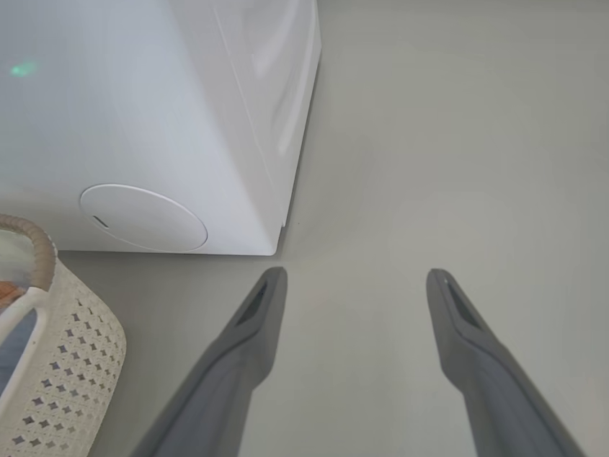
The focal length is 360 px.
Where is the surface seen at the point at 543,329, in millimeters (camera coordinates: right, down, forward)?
(203, 86, 286)

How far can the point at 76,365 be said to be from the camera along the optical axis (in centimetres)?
26.4

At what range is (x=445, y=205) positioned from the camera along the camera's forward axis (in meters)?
0.37

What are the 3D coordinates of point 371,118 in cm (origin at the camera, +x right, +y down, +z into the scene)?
(8.9, -14.6, 46.7)

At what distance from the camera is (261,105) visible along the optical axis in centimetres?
28.6

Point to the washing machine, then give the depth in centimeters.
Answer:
(100,70), 19.6 centimeters

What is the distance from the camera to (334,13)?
25.25 inches

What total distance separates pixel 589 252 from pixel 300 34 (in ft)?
1.28

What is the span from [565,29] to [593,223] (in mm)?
396

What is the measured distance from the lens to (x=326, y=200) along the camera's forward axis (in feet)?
1.32

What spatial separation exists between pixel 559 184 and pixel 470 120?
0.14 m

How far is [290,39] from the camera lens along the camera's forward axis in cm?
36.9

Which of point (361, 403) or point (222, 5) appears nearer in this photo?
point (222, 5)

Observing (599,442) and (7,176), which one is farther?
(7,176)

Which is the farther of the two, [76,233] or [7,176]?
[76,233]

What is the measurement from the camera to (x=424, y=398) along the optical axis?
275mm

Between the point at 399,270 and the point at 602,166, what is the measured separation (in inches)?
10.70

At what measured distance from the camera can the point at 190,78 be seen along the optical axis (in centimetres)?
19.2
